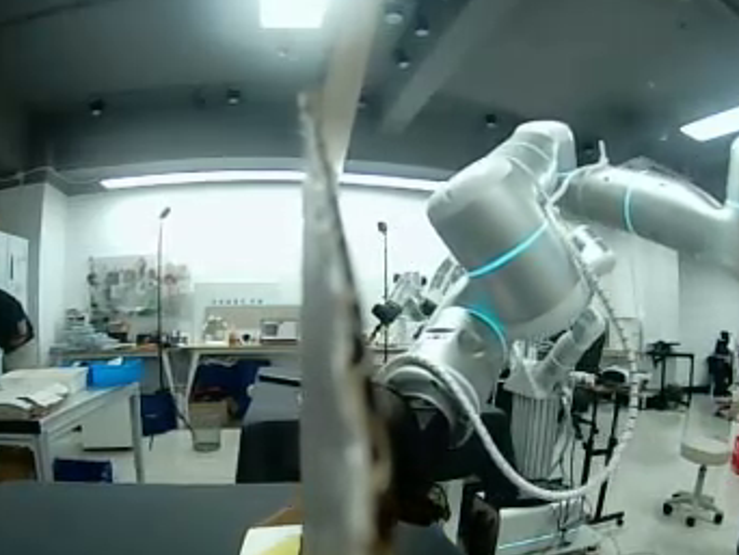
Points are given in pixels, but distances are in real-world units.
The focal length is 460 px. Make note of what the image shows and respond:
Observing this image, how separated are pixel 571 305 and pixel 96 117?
4.910 metres

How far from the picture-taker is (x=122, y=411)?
310.0 cm

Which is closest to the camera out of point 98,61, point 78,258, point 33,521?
point 33,521

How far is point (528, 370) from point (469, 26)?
2.221 meters

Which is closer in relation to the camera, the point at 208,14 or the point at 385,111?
the point at 208,14

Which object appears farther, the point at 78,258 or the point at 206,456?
the point at 78,258

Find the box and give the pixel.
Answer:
(340, 497)

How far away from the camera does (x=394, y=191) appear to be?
5021 millimetres

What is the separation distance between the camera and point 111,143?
3951 millimetres

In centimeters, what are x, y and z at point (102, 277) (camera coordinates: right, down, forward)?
(-274.0, -11.7, 416.7)

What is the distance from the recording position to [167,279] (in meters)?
4.306

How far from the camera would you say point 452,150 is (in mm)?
4803

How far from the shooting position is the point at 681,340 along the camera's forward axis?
484.6 centimetres

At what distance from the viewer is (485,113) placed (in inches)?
181.50

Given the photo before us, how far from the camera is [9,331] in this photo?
2.453m

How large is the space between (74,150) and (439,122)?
382.3 centimetres

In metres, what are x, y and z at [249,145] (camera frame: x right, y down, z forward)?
(-1.135, -1.351, 4.300)

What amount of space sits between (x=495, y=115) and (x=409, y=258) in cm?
187.7
